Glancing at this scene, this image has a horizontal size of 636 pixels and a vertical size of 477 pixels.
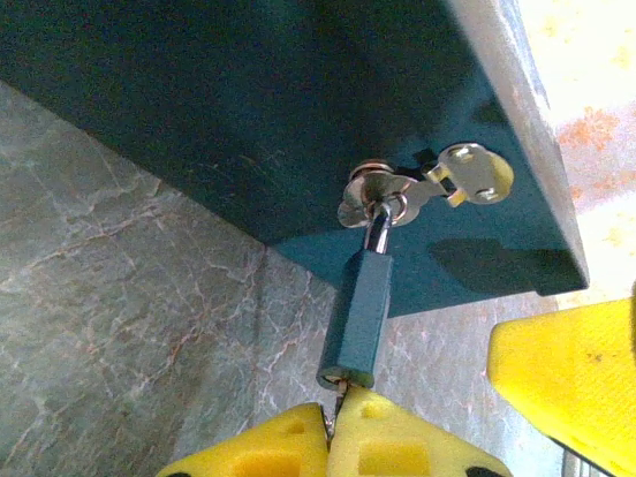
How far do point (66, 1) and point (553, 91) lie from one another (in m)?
0.65

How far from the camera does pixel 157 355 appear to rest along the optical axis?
0.315 ft

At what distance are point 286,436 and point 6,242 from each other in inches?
2.30

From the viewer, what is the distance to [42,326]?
0.08m

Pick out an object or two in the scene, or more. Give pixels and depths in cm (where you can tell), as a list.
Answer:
- padlock [358, 318]: 8.5 cm
- hasp [390, 189]: 9.9 cm
- key [338, 400]

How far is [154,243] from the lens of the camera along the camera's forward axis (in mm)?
103

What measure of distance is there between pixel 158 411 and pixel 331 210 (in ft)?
0.20

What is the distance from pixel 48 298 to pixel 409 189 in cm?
7.4

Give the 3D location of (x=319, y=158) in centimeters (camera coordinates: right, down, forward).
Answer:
(0.0, -1.7, 9.8)

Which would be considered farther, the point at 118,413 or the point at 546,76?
the point at 546,76

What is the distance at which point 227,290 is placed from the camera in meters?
0.12

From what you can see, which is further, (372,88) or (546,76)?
(546,76)

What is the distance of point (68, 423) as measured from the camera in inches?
3.09

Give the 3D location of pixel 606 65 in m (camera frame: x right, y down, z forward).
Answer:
(0.358, -0.215, 0.557)

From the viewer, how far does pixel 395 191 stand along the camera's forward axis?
9.9 centimetres

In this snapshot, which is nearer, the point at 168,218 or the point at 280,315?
the point at 168,218

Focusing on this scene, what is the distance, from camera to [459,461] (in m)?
0.06

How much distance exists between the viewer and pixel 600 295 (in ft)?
1.95
